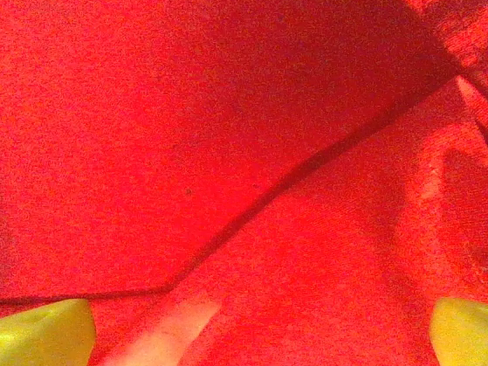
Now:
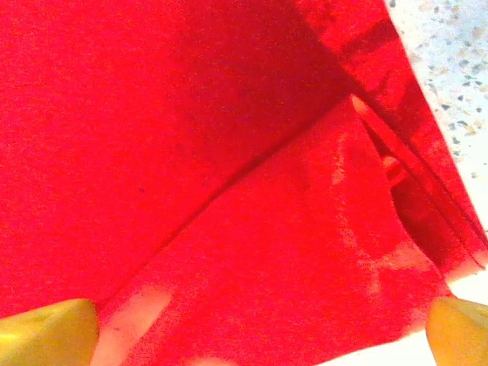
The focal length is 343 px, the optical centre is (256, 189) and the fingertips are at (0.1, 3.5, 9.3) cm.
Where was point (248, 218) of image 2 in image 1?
[308, 225]
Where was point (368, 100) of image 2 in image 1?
[476, 82]
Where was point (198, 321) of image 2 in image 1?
[254, 331]
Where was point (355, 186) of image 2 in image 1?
[456, 198]
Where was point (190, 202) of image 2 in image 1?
[240, 203]
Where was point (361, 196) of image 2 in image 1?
[463, 212]
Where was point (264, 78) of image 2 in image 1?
[326, 54]
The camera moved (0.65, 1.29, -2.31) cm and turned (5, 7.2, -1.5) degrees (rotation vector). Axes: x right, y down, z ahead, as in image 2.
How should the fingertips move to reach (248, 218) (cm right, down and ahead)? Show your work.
In image 1: (308, 225)
Lens distortion: small
With the camera's turn undone = (308, 225) rotated by (-5, -7.2, 1.5) degrees = (264, 256)
Shift in y = 256 − 218 = 38 px
Pixels from centre = 256 − 189 = 67 px
Depth = (focal length × move down − pixels from centre × move ahead) / shift = (343 × 1.29 − 67 × (-2.31)) / 38 = (442.47 − (-154.77)) / 38 = 597.24 / 38 = 15.7 cm
Right of the camera = (x − centre x) × depth / focal length = (248 − 256) × 15.7 / 343 = -0.4 cm
Down from the camera = (y − centre y) × depth / focal length = (218 − 189) × 15.7 / 343 = 1.3 cm
Offset = (right, down, depth) − fingertips = (-0.4, 1.3, 15.7) − (0.1, 3.5, 9.3) = (-0.5, -2.2, 6.4) cm
Would the fingertips close on that exact spot? no
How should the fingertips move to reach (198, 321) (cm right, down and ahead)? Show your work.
In image 1: (254, 331)
Lens distortion: small
With the camera's turn undone = (254, 331) rotated by (-5, -7.2, 1.5) degrees = (205, 368)
Shift in y = 368 − 321 = 47 px
Pixels from centre = 368 − 189 = 179 px
Depth = (focal length × move down − pixels from centre × move ahead) / shift = (343 × 1.29 − 179 × (-2.31)) / 47 = (442.47 − (-413.49)) / 47 = 855.96 / 47 = 18.2 cm
Right of the camera = (x − centre x) × depth / focal length = (198 − 256) × 18.2 / 343 = -3.1 cm
Down from the camera = (y − centre y) × depth / focal length = (321 − 189) × 18.2 / 343 = 7.0 cm
Offset = (right, down, depth) − fingertips = (-3.1, 7.0, 18.2) − (0.1, 3.5, 9.3) = (-3.2, 3.5, 8.9) cm
Would the fingertips close on that exact spot? no
